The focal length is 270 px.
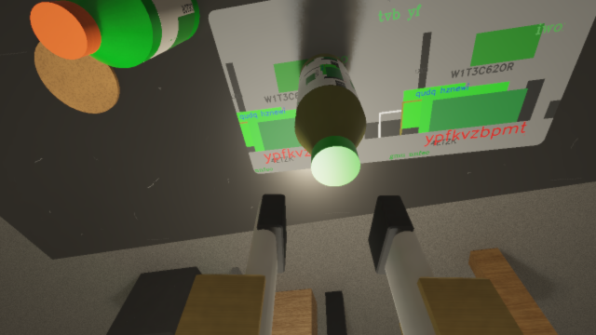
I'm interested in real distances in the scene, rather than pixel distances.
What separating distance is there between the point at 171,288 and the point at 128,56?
2165 millimetres

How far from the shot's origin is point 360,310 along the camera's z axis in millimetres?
2372

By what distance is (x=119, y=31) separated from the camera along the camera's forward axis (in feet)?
0.588

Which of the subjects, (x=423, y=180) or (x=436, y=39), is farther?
(x=423, y=180)

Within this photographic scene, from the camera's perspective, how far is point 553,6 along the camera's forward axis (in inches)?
10.40

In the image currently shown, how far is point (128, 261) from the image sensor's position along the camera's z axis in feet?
6.835

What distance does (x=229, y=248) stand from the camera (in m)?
1.950

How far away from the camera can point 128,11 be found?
18.0cm

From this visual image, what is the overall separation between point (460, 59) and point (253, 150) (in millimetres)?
266

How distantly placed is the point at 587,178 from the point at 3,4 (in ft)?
2.421

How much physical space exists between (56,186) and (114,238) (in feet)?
0.419

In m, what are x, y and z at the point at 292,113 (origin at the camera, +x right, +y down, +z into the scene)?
(-0.006, -0.068, 0.337)

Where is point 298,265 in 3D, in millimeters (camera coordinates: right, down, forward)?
(3, 737, 2035)

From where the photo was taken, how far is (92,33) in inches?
6.39

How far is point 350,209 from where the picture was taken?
42.9 centimetres

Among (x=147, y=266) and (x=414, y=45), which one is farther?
(x=147, y=266)

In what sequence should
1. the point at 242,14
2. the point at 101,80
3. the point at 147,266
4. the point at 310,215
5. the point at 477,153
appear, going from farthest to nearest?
1. the point at 147,266
2. the point at 310,215
3. the point at 477,153
4. the point at 101,80
5. the point at 242,14
